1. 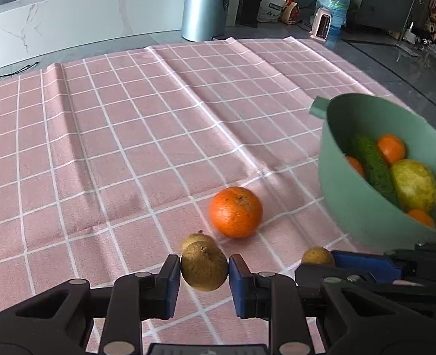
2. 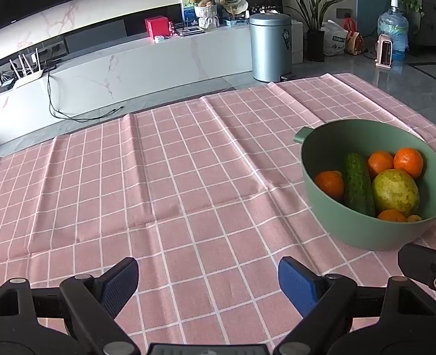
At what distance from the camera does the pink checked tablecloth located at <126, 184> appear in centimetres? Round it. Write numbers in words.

Forty-five centimetres.

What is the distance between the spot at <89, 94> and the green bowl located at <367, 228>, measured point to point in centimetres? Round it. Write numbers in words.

One hundred seventy-four centimetres.

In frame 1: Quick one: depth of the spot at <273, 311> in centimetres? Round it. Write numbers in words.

Eight centimetres.

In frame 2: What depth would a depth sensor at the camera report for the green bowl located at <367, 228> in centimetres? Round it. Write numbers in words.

Twenty-six centimetres.

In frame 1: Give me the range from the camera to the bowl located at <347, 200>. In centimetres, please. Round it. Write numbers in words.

Twenty-three centimetres.

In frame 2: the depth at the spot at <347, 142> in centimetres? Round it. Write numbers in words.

Forty centimetres.

